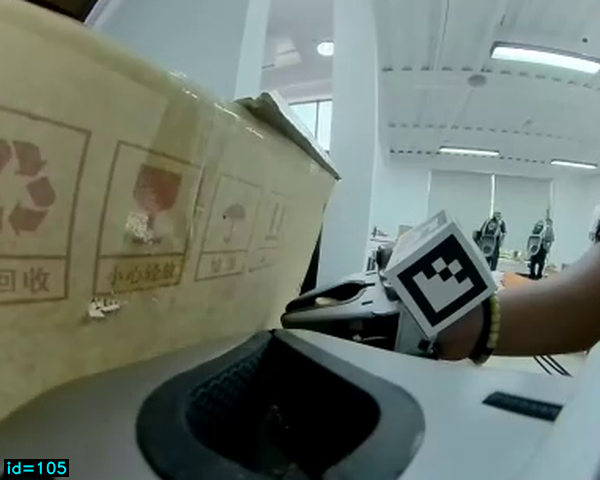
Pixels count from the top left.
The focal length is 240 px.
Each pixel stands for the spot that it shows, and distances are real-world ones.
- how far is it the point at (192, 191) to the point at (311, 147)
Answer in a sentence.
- Measured point to point, the point at (192, 191) and the point at (311, 147) are 15 centimeters apart.
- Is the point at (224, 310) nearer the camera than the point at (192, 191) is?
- No.
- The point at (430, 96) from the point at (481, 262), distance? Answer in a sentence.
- The direct distance between the point at (430, 96) and the point at (481, 262) works out to 407 centimeters.
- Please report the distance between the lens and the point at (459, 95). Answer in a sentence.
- Relative to the camera, the point at (459, 95) sits at a depth of 284 centimeters.
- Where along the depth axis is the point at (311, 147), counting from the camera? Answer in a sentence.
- The range from the camera to the point at (311, 147) is 23 centimeters.
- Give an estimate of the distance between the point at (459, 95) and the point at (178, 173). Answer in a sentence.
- The distance separating the point at (459, 95) and the point at (178, 173) is roughly 418 centimeters.
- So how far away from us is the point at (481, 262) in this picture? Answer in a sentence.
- The range from the camera to the point at (481, 262) is 15 centimeters.
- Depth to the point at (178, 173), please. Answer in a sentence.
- From the viewpoint of this photo, the point at (178, 173) is 11 centimeters away.
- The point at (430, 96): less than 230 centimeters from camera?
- No.
